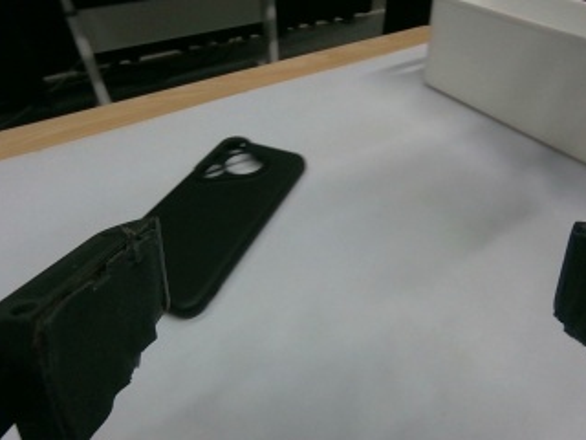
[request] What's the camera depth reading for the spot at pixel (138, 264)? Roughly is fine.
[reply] It's 8 cm away.
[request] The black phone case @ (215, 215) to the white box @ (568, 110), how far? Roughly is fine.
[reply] Estimated: 29 cm.
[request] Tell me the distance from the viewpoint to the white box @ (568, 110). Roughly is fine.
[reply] It's 31 cm away.
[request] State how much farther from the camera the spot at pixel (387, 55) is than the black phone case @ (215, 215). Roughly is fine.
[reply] About 22 cm further away.
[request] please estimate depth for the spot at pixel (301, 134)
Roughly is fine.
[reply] 37 cm from the camera.
